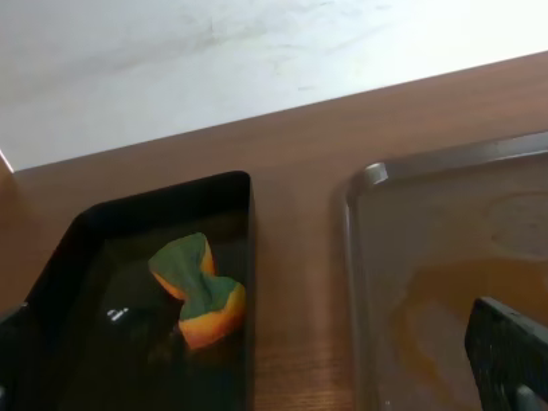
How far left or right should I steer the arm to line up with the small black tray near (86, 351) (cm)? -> left: 13.0 cm
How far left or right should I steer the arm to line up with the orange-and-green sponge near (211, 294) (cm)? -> left: 3.2 cm
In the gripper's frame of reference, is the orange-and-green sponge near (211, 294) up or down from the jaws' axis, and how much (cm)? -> down: 14.3 cm
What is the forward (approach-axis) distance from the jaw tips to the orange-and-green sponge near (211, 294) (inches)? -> ~6.6 in
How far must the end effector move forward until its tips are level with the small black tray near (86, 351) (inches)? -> ~6.5 in
